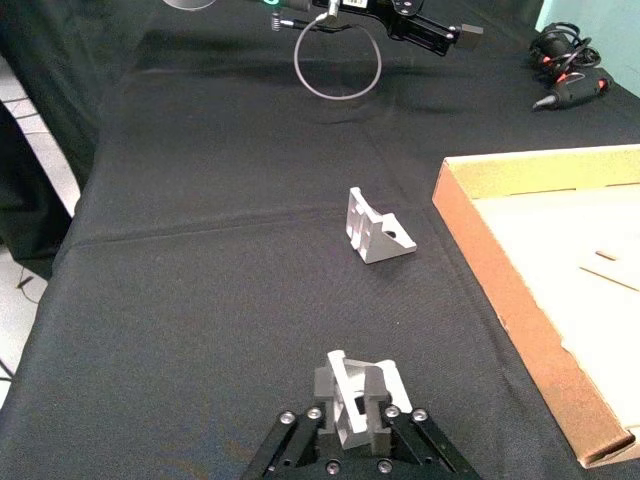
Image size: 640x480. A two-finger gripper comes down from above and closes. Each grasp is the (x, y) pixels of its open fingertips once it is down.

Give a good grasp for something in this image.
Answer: [[342, 206], [378, 272]]

